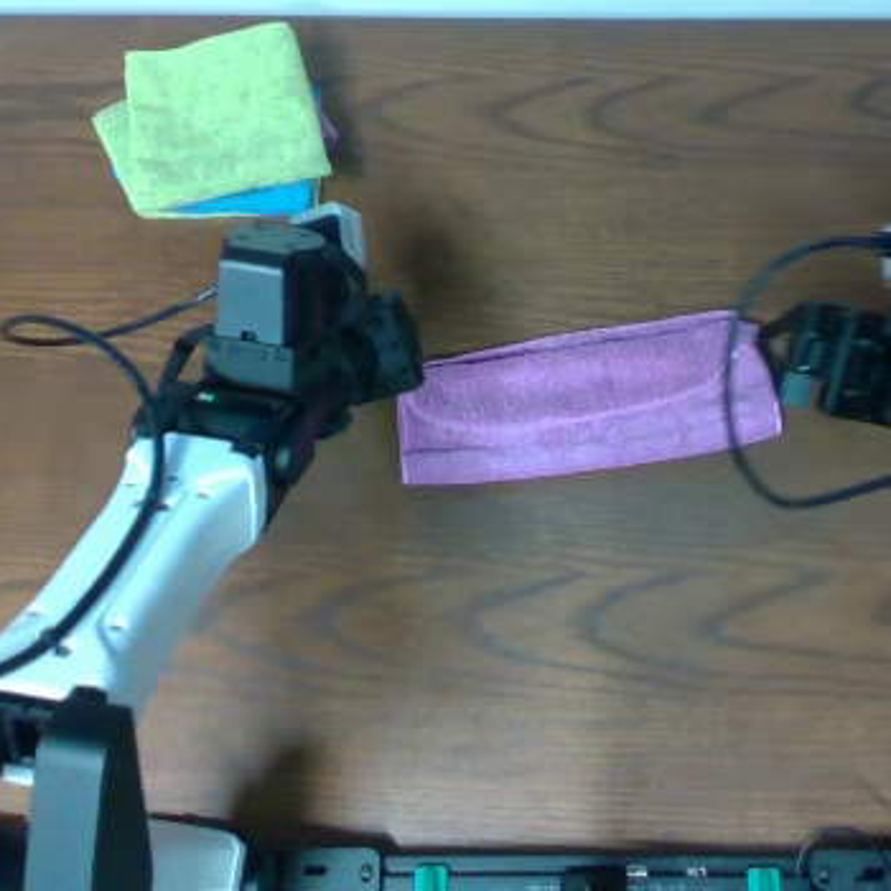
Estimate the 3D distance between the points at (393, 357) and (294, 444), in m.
0.148
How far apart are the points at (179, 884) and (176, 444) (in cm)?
22.8
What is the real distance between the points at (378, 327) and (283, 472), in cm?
16.6
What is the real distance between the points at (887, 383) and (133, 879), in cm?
48.1
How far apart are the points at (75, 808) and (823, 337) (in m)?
0.487
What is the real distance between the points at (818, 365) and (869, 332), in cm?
3.7
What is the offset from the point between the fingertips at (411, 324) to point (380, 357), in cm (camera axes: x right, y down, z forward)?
-0.7, 3.1, -9.8
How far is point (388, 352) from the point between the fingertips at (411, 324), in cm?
10.5
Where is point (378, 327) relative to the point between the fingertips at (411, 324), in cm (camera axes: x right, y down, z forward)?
-0.8, 1.1, -10.5
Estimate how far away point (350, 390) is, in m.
0.731
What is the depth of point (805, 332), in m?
0.713
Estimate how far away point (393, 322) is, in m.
0.746
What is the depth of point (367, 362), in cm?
74.7
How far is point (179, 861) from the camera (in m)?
0.595
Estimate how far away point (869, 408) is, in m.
0.716
